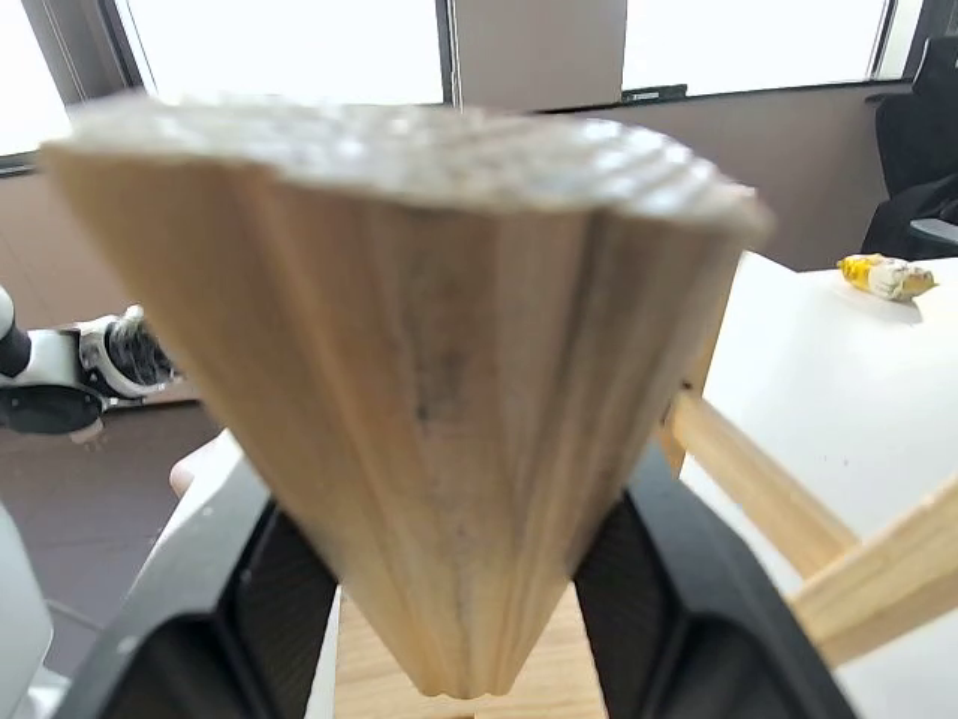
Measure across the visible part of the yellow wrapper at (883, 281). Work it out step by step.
Physical size ≈ 4.9 cm
Edges: (879, 295), (891, 258)
Size in pixels = √((891 − 879)² + (295 − 258)²) = 39 px
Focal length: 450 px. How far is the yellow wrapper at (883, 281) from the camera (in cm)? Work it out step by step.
Depth = focal length × physical size ÷ size in pixels = 450 × 4.9 ÷ 39 = 56.5 cm
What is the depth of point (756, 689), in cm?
4.8
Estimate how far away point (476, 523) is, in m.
0.06
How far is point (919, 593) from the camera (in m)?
0.12
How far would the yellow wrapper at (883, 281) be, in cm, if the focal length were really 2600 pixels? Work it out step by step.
Depth = focal length × physical size ÷ size in pixels = 2600 × 4.9 ÷ 39 = 326.7 cm
